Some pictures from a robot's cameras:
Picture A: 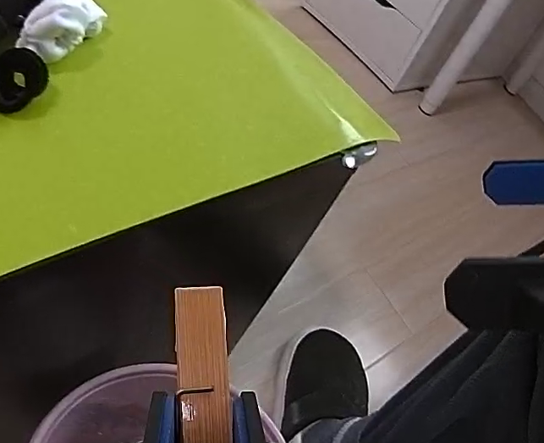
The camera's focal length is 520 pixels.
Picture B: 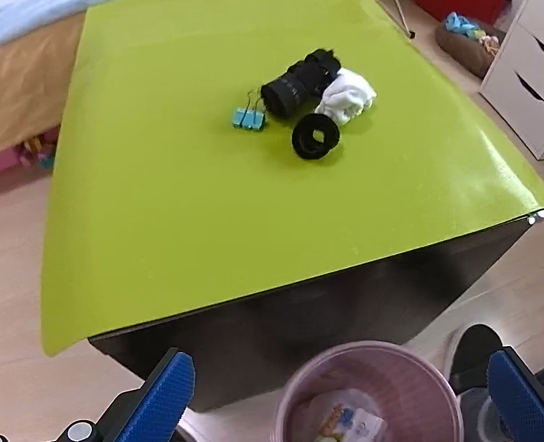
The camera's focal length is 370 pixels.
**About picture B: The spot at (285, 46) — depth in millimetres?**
406

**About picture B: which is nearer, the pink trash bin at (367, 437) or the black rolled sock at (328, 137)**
black rolled sock

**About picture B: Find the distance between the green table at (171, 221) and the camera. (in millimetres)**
252

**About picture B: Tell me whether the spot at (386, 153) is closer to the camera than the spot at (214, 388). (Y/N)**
Y.

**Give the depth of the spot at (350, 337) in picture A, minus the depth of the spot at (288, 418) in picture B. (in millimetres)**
269

